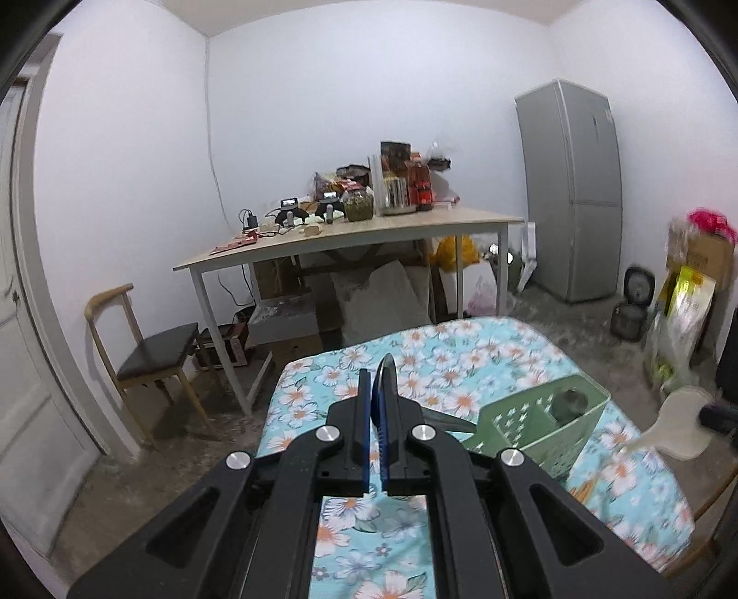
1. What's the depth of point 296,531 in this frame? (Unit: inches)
Somewhere near 1.7 in.
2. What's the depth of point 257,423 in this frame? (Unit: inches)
Somewhere near 44.0 in.
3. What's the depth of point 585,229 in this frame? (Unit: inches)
Somewhere near 58.4 in.
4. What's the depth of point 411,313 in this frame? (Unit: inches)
Somewhere near 59.2 in.
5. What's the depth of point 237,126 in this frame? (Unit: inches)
Somewhere near 68.7 in.
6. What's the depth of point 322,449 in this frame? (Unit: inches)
Somewhere near 2.8 in.
